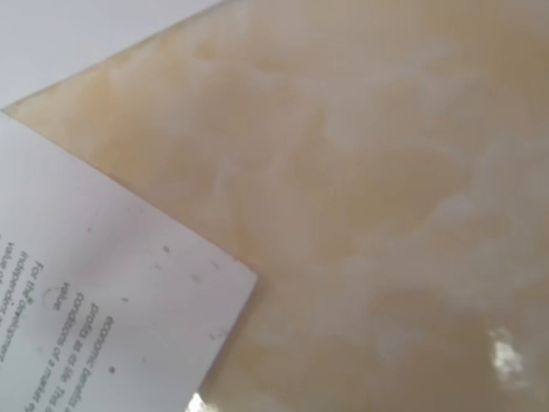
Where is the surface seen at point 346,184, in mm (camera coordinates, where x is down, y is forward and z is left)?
(-4, 100, -14)

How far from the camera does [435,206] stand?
100 millimetres

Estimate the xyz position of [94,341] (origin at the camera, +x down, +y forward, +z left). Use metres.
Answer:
(0.037, 0.109, 0.050)

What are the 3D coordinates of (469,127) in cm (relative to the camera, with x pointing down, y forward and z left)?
(-1.4, 9.8, -3.6)

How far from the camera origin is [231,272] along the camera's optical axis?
0.341 ft

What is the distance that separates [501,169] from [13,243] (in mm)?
120

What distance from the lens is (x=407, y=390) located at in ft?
0.34

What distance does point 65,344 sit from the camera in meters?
0.11

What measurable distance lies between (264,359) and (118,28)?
8.6 cm

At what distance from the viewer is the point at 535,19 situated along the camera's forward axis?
0.313ft

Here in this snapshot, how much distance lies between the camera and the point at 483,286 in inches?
3.95

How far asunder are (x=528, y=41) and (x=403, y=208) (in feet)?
0.12

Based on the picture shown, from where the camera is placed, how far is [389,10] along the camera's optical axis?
97mm

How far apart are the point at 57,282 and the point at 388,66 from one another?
9.7 cm

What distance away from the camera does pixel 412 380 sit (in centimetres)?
10.3

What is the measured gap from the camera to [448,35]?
97mm

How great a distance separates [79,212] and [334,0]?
0.08 metres

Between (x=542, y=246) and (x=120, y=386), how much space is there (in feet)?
0.33
